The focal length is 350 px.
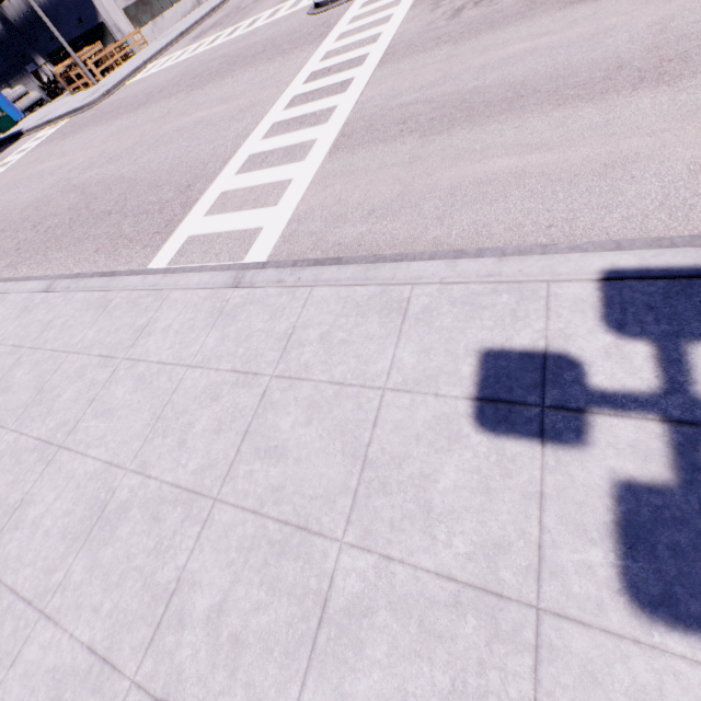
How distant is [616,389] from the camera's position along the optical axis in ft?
8.14

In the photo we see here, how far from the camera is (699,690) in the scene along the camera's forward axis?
1.64m

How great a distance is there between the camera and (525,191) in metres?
4.32

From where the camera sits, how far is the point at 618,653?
1.79m

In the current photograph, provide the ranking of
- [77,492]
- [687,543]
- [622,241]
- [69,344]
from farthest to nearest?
[69,344] → [77,492] → [622,241] → [687,543]

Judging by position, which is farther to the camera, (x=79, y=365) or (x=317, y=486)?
(x=79, y=365)

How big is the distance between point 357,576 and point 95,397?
4.05m

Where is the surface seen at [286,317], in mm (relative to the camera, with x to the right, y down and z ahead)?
(-752, -392, 4113)

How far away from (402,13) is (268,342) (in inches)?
472

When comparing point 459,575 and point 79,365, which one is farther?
point 79,365

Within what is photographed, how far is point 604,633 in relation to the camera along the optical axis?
1.84 metres

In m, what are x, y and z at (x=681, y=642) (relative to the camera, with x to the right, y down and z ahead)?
(1.64, 1.45, 1.74)

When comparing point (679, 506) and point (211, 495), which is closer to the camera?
point (679, 506)

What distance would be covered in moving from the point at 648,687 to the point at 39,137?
33025 millimetres

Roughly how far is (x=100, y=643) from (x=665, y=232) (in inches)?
237

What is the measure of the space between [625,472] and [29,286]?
1025cm

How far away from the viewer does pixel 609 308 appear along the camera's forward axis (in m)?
2.83

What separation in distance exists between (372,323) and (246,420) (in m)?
1.58

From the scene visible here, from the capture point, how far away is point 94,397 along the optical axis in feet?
14.8

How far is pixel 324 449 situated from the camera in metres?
2.99

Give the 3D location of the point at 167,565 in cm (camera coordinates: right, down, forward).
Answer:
(-151, 177, 289)

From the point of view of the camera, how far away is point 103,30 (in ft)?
95.1

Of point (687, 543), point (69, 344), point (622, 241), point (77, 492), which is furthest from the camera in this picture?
point (69, 344)
